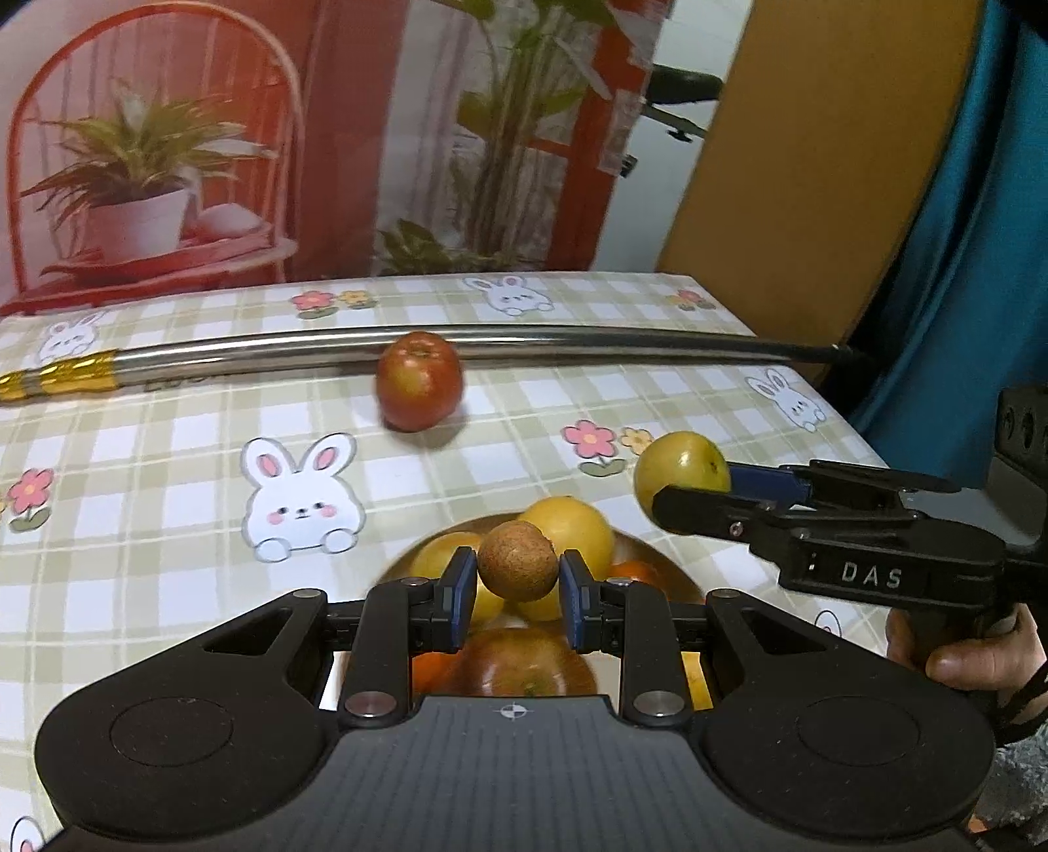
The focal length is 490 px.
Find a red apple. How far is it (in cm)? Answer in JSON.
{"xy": [419, 380], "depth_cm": 29.2}
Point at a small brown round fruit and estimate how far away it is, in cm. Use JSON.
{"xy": [516, 560], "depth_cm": 13.5}
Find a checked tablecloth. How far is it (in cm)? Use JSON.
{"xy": [164, 426], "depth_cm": 27.1}
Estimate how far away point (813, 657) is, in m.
0.063
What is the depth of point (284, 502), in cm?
25.8
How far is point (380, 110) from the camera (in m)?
0.487
